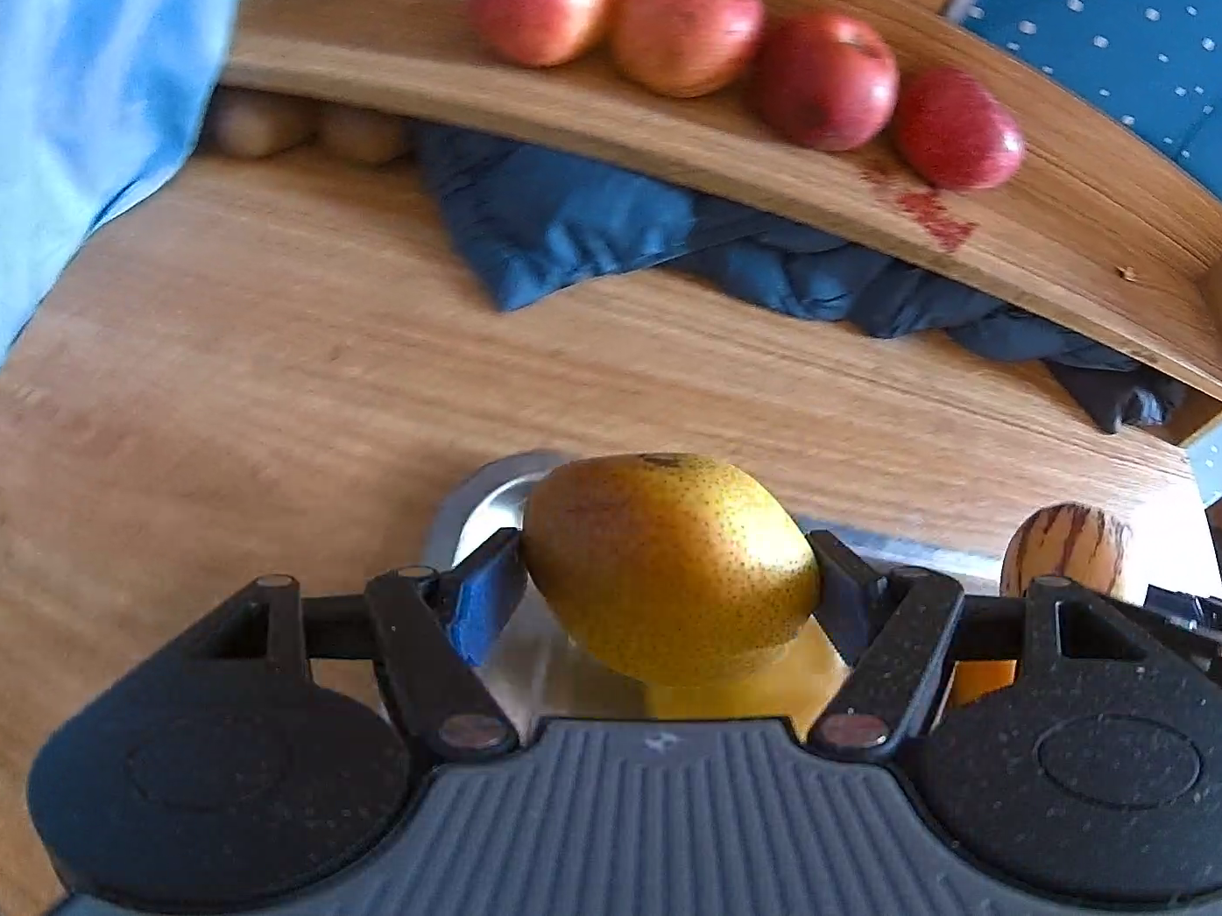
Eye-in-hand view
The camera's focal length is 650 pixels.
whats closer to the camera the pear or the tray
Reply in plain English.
The pear.
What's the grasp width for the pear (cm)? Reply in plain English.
Somewhere near 5.9 cm.
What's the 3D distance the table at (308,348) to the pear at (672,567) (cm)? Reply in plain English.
Best guess: 19.2 cm.
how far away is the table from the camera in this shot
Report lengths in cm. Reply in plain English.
23.2 cm from the camera.
